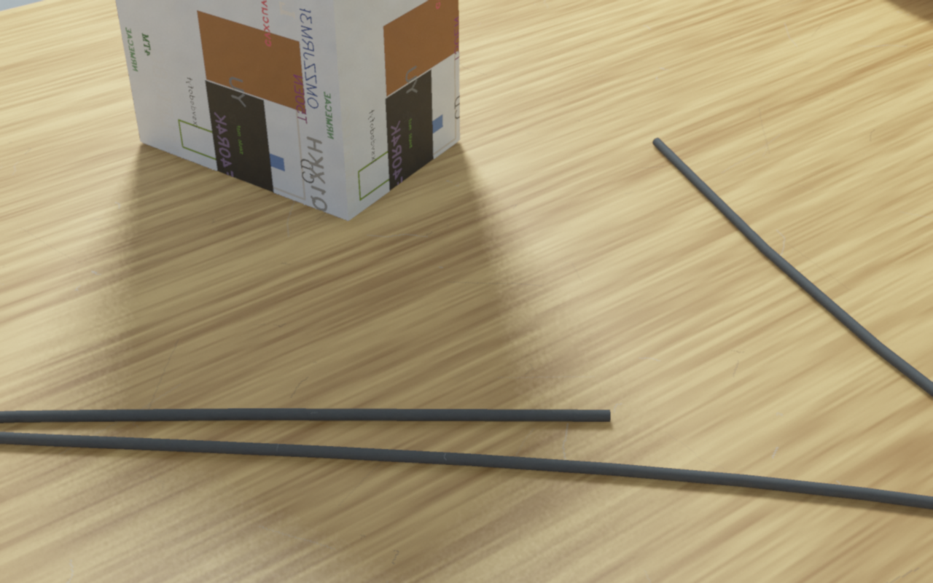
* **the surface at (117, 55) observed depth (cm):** 48.5
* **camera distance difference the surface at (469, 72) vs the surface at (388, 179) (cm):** 7.2
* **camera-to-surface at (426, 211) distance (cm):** 39.4
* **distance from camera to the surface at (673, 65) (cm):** 47.6
